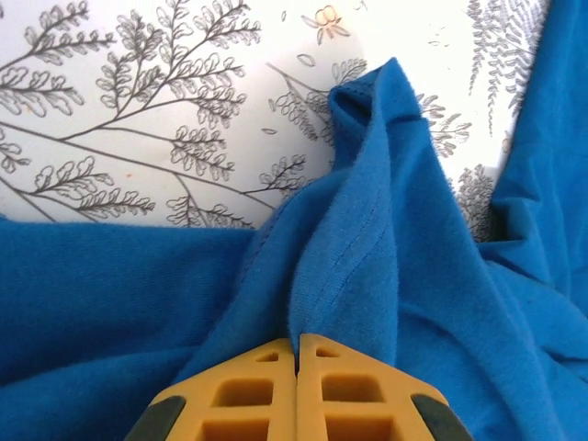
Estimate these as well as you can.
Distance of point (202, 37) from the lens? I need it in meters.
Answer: Approx. 0.098 m
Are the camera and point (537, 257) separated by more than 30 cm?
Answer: No
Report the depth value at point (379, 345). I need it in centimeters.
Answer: Approx. 9.1 cm
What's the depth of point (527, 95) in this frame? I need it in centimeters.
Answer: Approx. 19.5 cm
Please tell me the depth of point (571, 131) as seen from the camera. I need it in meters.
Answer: Approx. 0.205 m
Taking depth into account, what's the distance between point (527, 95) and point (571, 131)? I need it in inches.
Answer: Approx. 1.5 in
